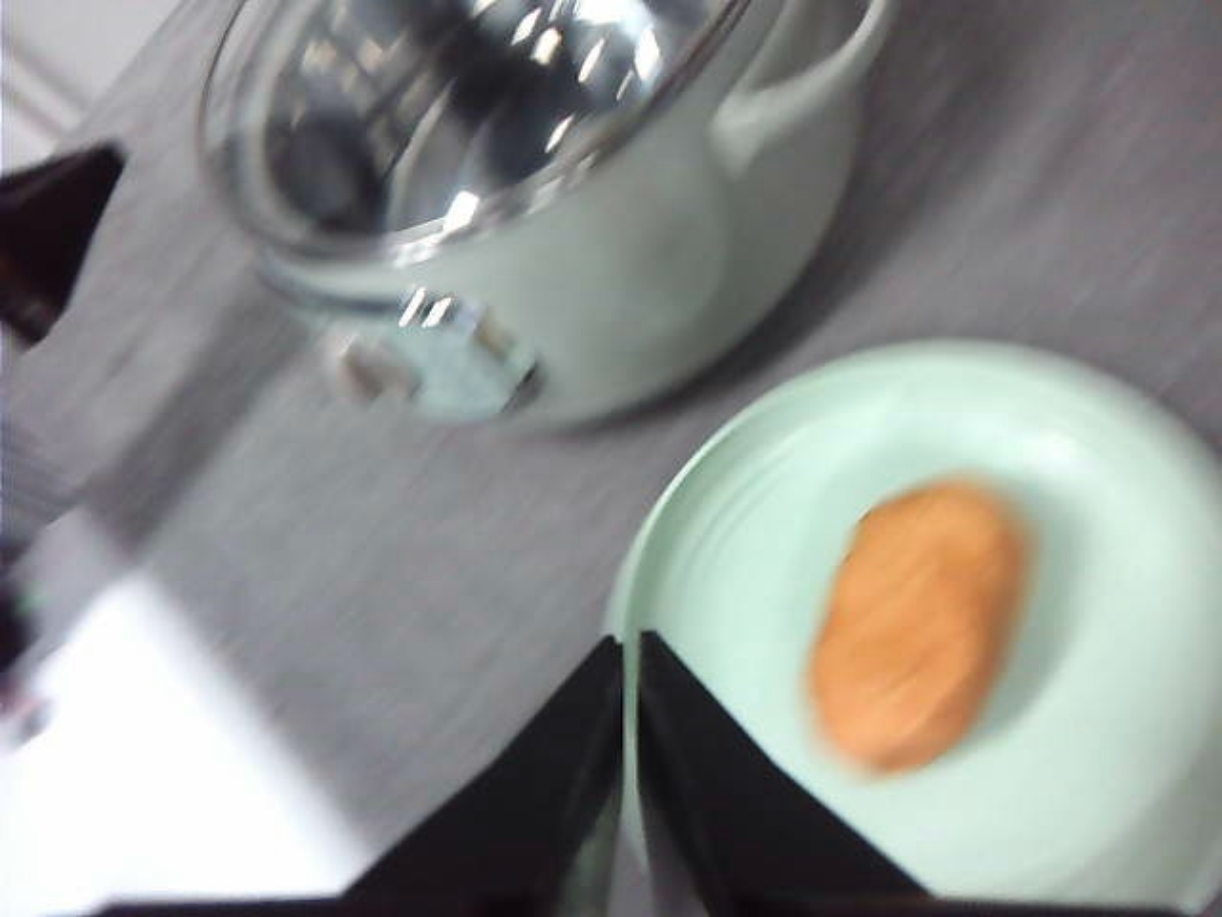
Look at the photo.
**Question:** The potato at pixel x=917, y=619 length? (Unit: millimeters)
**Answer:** Probably 99 mm.

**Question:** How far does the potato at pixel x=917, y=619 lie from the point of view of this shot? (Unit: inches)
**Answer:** That's 9.7 in.

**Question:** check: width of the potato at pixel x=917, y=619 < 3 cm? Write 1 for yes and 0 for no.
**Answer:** 0

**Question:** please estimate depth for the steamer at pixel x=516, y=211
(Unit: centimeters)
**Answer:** The camera is 26.6 cm from the steamer at pixel x=516, y=211.

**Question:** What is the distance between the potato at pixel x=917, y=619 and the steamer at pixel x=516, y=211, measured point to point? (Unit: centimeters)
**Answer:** About 17.0 cm apart.

